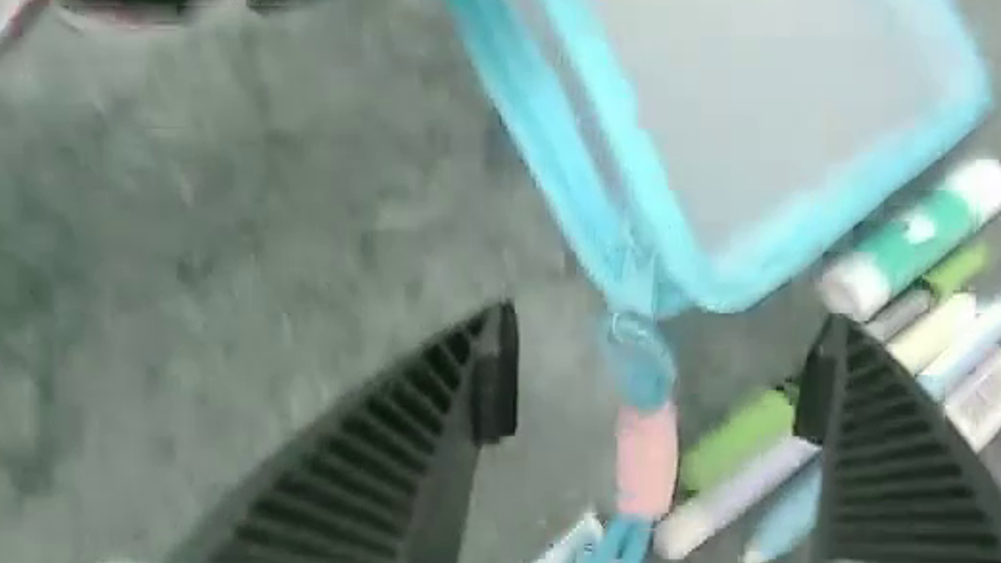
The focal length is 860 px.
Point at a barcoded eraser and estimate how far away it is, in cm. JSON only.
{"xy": [996, 391], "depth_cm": 29.4}
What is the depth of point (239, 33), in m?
0.27
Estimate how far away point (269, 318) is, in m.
0.25
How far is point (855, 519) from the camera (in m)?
0.08
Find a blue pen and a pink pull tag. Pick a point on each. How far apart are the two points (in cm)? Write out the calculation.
Blue pen: pixel (792, 515), depth ≈ 26.8 cm
Pink pull tag: pixel (646, 437), depth ≈ 26.3 cm
Offset in the image plane ≈ 5.2 cm
Depth offset = 26.8 - 26.3 = 0.5 cm
Total distance = √(offset in the image plane² + depth offset²) = √(5.2² + 0.5²) = 5.2 cm
